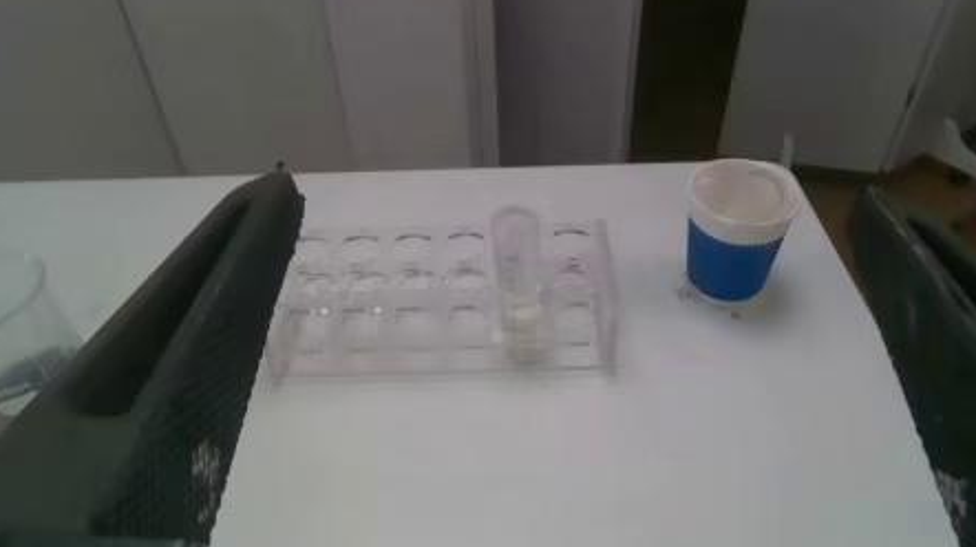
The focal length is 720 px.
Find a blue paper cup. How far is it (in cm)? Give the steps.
Position in the image: (743, 208)
Opposite edges: (739, 301), (745, 160)
Apparent size = √((745 - 739)² + (301 - 160)²) = 141 px
True size ≈ 10.4 cm
Depth = focal length × true size / apparent size = 720 × 10.4 / 141 = 53.1 cm
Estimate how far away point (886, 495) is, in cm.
42.1
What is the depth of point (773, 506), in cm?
41.7
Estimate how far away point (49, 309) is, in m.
0.44
